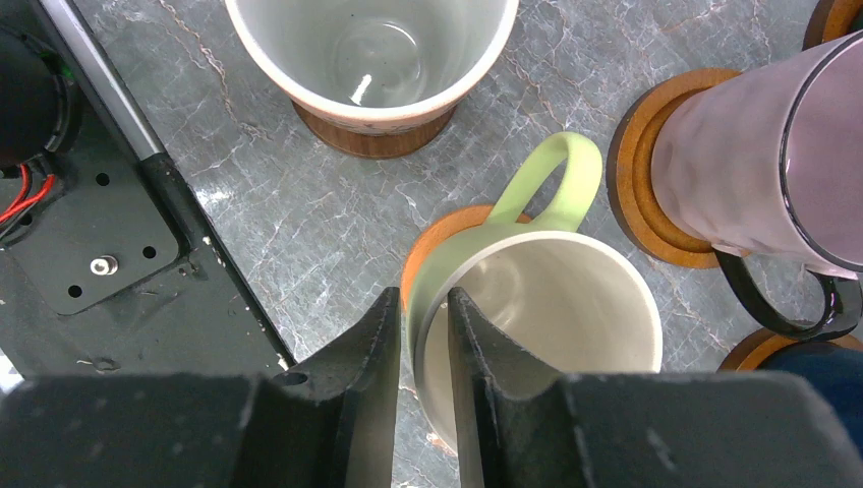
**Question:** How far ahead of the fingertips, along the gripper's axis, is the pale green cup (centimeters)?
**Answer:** 2.6 centimetres or so.

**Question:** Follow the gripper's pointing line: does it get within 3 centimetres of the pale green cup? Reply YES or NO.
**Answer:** NO

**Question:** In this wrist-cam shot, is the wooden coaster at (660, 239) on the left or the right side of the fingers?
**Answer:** My answer: right.

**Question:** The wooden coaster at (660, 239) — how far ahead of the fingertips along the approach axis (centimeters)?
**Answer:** 7.4 centimetres in the pointing direction.

